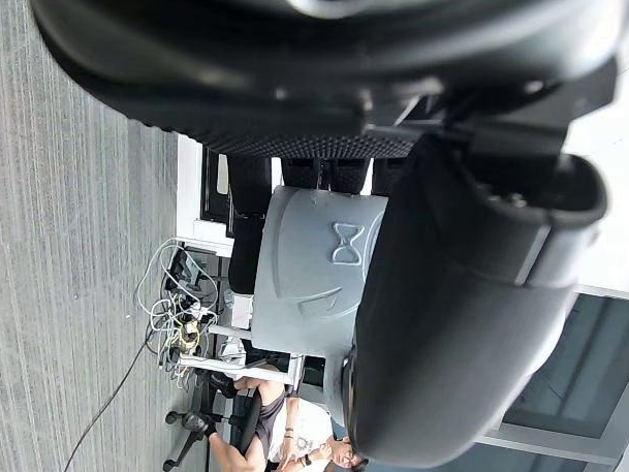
[request] What is the true 3D distance from point <122, 292> to the cup @ <315, 272>? (Unit: mm)
[reply] 1403 mm
[request] What distance is there between point <258, 300> and point <8, 257>? (Unit: mm)
[reply] 1053 mm
[request] I need the actual distance from point <149, 356> to point <170, 210>, not the on-screen one. (Unit: mm)
[reply] 714 mm
[request] Please compute the straight-line distance between point <445, 8> and point <122, 149>. (Unit: mm)
[reply] 1342 mm
[request] closer to camera: point <122, 149> or point <445, 8>?
[reply] point <445, 8>
[request] please estimate depth for the cup @ <315, 272>
(Unit: mm)
[reply] 97 mm
[request] Is point <8, 257> more remote from the camera than point <258, 300>?
[reply] yep
[request] Find the depth of point <170, 210>. (Unit: mm)
[reply] 1494 mm
